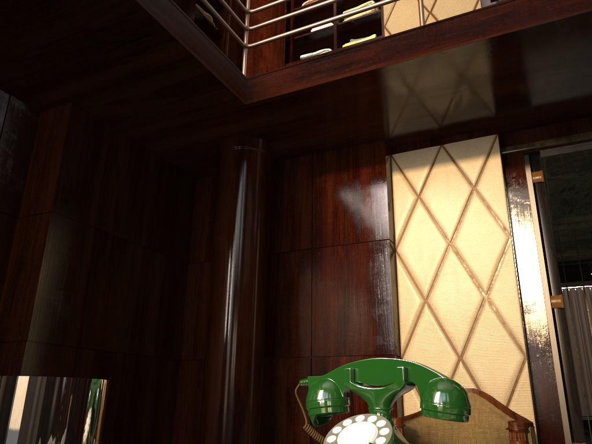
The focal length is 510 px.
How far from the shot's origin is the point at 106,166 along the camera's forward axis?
2811 mm

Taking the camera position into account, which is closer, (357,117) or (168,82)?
(168,82)

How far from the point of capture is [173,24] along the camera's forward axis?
2193 millimetres

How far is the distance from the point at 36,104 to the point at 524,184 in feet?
8.61

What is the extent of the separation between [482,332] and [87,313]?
6.42 feet

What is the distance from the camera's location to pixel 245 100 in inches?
105

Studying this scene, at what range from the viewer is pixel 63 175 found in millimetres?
2547

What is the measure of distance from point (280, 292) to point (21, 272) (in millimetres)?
1337

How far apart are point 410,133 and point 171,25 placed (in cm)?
143

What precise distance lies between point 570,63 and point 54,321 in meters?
2.63

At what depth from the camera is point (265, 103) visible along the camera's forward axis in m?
2.64

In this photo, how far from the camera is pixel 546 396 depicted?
2416 millimetres

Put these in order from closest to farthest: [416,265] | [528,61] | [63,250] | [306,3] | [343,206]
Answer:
[528,61]
[63,250]
[416,265]
[343,206]
[306,3]

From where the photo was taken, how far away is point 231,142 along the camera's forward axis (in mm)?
2974

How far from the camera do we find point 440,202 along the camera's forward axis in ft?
9.19

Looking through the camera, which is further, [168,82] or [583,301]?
[583,301]

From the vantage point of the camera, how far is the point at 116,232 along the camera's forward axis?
281 centimetres

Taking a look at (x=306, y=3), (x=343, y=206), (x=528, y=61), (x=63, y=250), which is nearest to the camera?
(x=528, y=61)

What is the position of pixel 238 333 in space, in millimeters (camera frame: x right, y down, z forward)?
(-292, 568, 2605)

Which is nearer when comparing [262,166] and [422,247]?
[422,247]

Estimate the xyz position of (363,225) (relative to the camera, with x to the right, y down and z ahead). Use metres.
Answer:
(0.38, 0.02, 2.87)

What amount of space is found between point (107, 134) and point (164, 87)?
0.54 meters

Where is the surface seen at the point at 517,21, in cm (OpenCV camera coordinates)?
(92, -83, 212)
